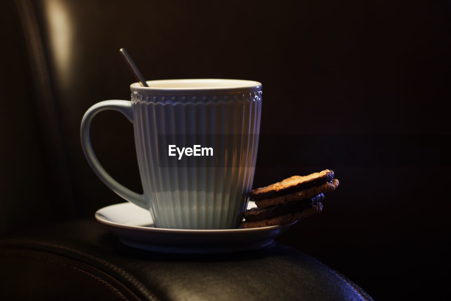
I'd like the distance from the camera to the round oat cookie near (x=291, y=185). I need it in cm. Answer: Approximately 49.4 cm.
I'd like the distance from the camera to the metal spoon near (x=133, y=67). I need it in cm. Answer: Approximately 53.9 cm.
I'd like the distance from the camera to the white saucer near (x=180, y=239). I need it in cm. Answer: Approximately 48.9 cm.
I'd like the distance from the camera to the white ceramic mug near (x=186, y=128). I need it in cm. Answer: Approximately 49.4 cm.
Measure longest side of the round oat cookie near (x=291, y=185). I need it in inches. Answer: Approximately 2.3 in.
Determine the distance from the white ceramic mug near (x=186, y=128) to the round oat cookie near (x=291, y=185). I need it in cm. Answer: Approximately 8.1 cm.
